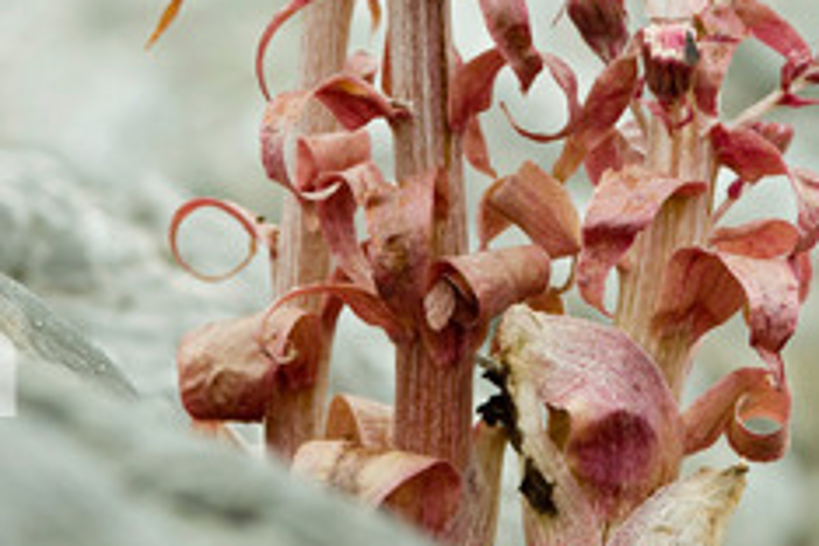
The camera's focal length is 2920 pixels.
(1) How far off is the pinkish-red leaf at pixel (593,404) from whoever took this picture (cm)? Round it.
Solution: 38
